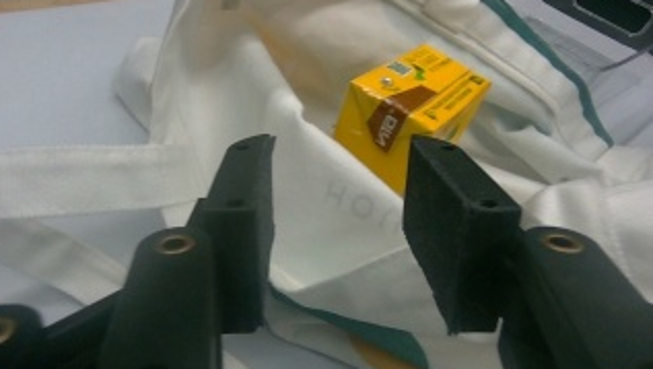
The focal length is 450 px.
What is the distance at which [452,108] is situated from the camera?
0.186m

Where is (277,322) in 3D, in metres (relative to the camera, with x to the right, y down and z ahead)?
(-0.024, 0.065, 0.210)

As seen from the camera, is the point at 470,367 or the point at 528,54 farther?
the point at 528,54

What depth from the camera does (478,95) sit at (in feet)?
0.680

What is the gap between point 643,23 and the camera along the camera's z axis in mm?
498

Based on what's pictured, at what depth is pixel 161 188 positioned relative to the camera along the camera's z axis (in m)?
0.167

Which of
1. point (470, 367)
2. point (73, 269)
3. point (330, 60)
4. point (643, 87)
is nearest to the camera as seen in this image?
point (470, 367)

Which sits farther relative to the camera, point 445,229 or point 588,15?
point 588,15

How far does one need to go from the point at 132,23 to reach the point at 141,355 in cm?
38.5

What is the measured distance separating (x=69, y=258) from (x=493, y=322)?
0.194m

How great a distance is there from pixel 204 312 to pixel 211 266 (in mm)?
10

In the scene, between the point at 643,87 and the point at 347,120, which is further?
the point at 643,87

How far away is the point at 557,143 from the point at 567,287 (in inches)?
9.08

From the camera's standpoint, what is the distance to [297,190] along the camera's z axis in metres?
0.187

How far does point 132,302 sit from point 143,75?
9.89 inches

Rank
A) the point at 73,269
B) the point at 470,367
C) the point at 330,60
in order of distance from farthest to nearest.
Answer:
the point at 330,60 → the point at 73,269 → the point at 470,367

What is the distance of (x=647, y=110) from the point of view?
480 mm

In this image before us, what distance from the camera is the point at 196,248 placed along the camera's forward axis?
0.073 metres

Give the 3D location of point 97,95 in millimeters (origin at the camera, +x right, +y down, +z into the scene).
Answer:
(-157, -61, 301)

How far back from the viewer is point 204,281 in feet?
0.216

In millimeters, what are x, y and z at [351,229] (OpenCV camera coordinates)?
(10, 18, 179)

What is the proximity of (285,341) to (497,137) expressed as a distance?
174mm

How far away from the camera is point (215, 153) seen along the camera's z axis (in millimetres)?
204
